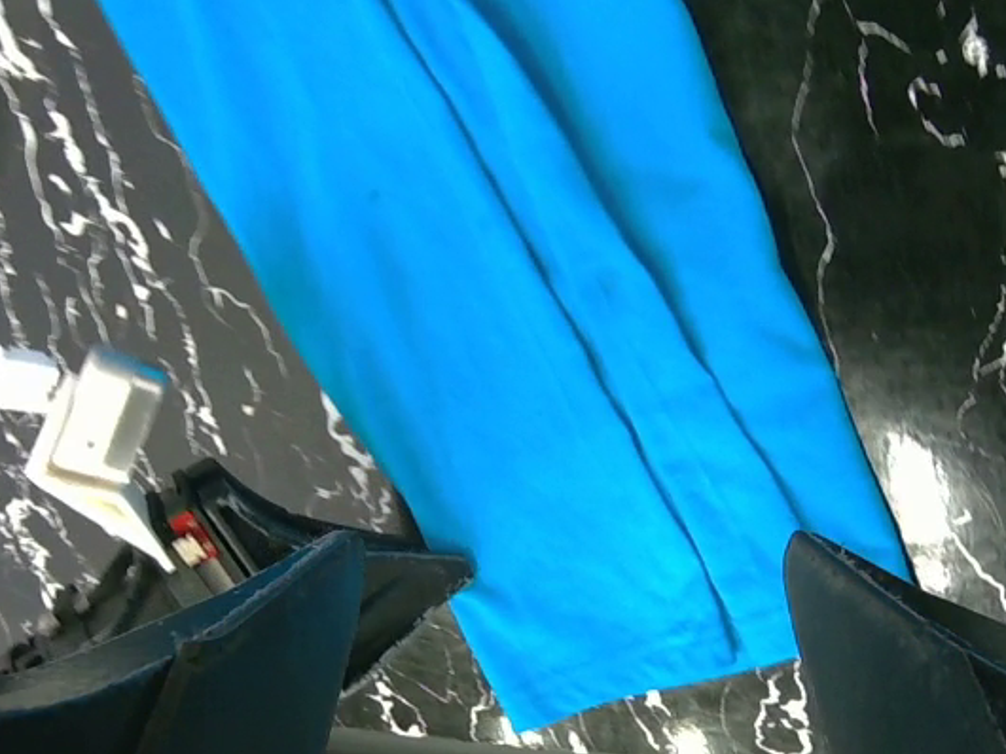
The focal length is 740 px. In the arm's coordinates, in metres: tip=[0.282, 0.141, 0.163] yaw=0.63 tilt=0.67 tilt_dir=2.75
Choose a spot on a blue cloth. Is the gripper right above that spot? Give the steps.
Blue cloth: pixel (485, 196)
Spot straight below the gripper: (725, 395)
Error right in the picture ~ -0.092 m
Error up in the picture ~ 0.072 m
Picture right, in the arm's axes = (cos(yaw), sin(yaw)) = (cos(0.63), sin(0.63)) = (0.808, 0.589)
Picture up, in the arm's axes = (-sin(yaw), cos(yaw)) = (-0.589, 0.808)
Move = error right * picture right + error up * picture up = -0.092 * (0.808, 0.589) + 0.072 * (-0.589, 0.808) = (-0.117, 0.004) m
New position = tip + move = (0.282, 0.141) + (-0.117, 0.004) = (0.165, 0.145) m
Length of the move = sqrt((-0.117)**2 + 0.004**2) = 0.117 m
Lined up (within 0.02 m)? 0.117 >= 0.02, so no
